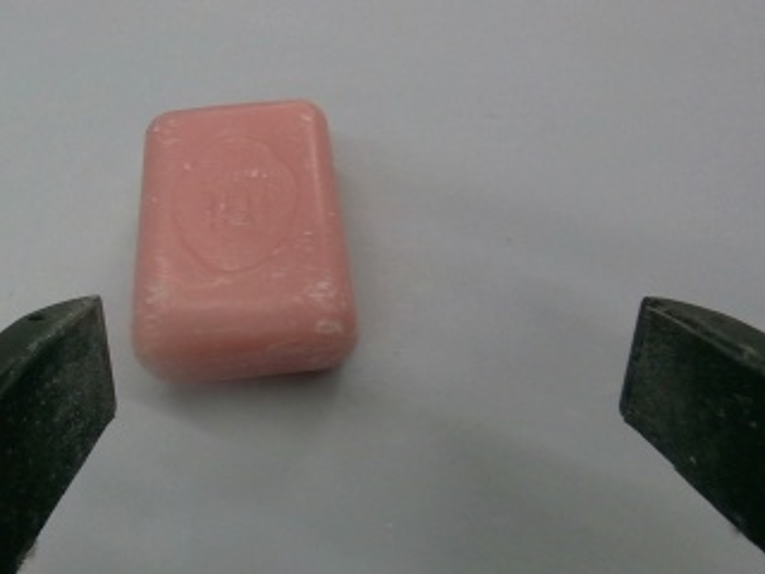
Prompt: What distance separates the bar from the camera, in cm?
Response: 12

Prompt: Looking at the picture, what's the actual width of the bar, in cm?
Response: 5

